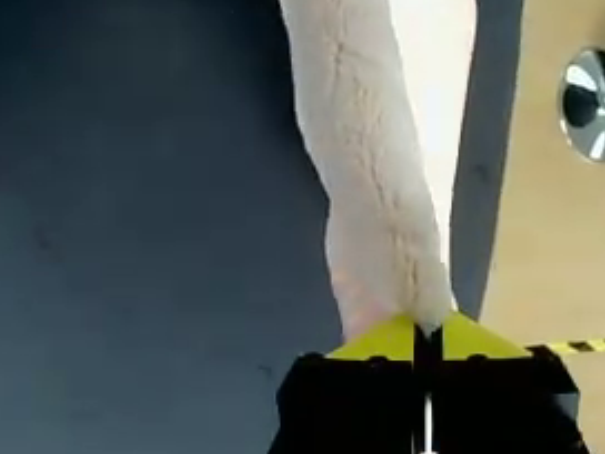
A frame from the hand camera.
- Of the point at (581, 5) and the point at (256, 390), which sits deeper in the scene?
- The point at (581, 5) sits farther back.
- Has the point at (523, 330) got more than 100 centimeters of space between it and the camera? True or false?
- True
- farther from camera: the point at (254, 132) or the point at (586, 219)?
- The point at (586, 219), by depth.
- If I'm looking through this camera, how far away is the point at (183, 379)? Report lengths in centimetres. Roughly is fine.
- Maybe 42 centimeters.
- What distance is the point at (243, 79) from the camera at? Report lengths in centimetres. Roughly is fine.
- It's about 37 centimeters away.
